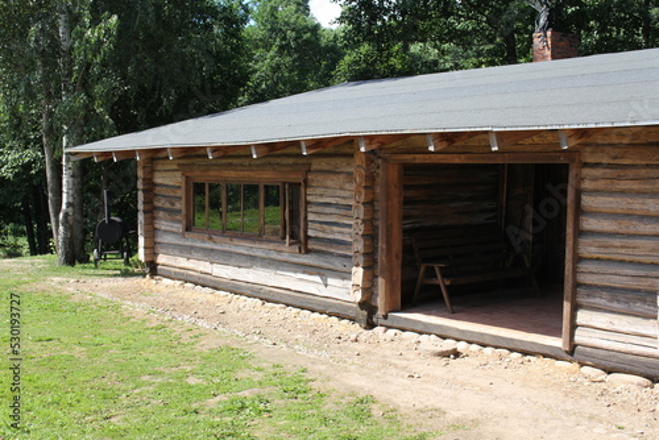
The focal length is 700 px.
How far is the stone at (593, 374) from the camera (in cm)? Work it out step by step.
Opposite edges: (579, 370), (606, 378)
Real span ~ 27.1 cm
Span in pixels = sqrt((606 - 579)**2 + (378 - 370)**2) = 28 px
Distance = focal length * real span / span in pixels = 700 * 27.1 / 28 = 677.5 cm
